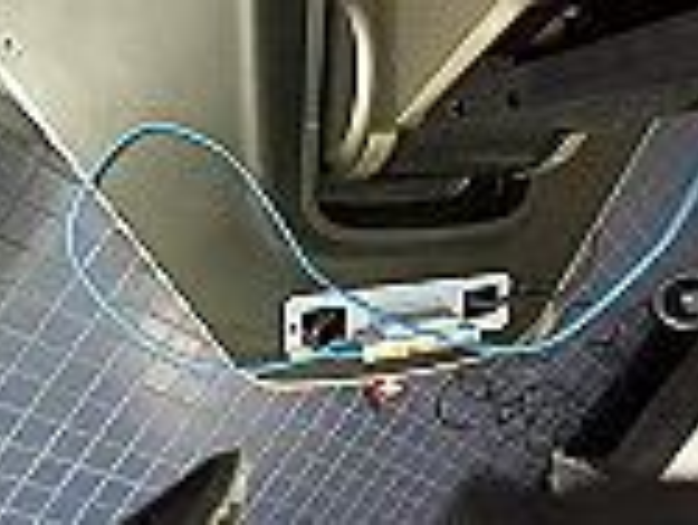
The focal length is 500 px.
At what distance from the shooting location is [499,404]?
1.029 metres

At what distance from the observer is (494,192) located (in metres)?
0.464

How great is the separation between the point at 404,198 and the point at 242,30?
0.656 feet

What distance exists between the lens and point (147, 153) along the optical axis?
327mm

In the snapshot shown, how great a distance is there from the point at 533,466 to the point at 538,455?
1.17 inches

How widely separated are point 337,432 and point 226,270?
592 mm

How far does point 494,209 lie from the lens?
0.448 meters

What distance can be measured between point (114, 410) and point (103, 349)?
0.098m

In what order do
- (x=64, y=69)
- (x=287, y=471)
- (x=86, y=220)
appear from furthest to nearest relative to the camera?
(x=287, y=471)
(x=86, y=220)
(x=64, y=69)

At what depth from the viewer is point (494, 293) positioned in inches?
18.70

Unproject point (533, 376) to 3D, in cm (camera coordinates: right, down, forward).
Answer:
(37.4, 23.5, 104.5)

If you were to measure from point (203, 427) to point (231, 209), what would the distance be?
0.514 meters

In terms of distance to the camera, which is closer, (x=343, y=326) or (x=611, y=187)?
(x=343, y=326)

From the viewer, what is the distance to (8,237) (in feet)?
1.897

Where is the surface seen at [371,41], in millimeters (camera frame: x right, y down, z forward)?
(12, -126, 290)

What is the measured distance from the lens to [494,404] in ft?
3.356

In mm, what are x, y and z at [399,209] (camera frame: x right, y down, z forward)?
(43, -46, 444)

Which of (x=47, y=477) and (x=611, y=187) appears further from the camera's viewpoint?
(x=47, y=477)

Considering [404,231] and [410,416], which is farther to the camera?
[410,416]

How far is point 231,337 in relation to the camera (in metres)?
0.380

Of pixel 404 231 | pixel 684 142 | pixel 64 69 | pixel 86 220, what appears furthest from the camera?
pixel 684 142

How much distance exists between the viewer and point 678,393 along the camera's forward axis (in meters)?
0.980

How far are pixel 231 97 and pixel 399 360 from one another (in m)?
0.258
